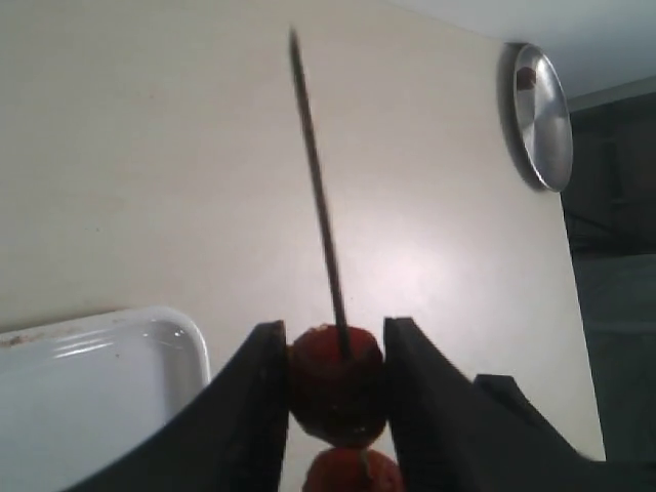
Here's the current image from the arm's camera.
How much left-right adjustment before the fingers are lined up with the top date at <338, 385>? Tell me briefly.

Looks like 1mm right.

